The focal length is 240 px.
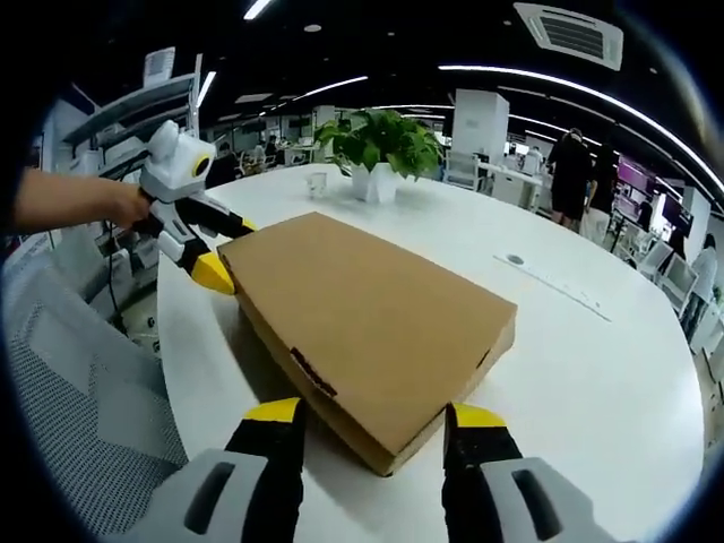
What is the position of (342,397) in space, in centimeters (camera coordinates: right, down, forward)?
(-1.4, 4.9, 10.3)

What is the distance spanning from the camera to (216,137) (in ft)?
13.890

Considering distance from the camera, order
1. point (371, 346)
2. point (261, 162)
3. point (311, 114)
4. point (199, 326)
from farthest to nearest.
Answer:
point (311, 114) > point (261, 162) > point (199, 326) > point (371, 346)

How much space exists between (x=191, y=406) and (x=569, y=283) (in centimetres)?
65.2

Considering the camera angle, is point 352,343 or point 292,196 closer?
point 352,343

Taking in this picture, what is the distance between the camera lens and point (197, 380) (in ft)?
0.651

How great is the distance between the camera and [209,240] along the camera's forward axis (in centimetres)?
48.7

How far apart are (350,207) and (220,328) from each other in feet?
1.656

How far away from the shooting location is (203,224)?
0.242 m

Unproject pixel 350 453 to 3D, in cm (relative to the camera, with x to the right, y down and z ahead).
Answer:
(-1.8, 13.1, 16.2)

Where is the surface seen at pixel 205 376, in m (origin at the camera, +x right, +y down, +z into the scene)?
(-0.184, 0.093, 0.205)

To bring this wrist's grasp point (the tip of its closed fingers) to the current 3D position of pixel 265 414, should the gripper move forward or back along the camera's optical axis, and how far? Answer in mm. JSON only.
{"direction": "back", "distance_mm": 43}

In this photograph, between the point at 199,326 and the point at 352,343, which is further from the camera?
the point at 199,326

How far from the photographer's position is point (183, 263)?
0.161 meters

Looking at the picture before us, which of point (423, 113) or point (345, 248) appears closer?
point (345, 248)

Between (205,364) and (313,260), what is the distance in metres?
0.178

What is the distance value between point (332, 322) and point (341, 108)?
724.1cm

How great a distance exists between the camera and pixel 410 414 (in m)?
0.096

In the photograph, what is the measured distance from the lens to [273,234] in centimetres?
26.4

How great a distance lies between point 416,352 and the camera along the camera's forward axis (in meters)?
0.127

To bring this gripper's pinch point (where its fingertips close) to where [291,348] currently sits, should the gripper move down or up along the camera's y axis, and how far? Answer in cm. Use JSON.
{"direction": "up", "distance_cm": 2.3}

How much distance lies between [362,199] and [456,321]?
0.652 meters

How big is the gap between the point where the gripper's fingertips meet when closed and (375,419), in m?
0.036

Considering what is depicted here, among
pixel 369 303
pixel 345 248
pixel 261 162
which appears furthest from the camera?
pixel 261 162

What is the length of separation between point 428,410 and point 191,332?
1.028ft

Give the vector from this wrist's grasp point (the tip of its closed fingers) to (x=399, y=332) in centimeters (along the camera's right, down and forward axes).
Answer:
(0.5, -3.1, 1.2)

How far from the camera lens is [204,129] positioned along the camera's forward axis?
12.762 feet
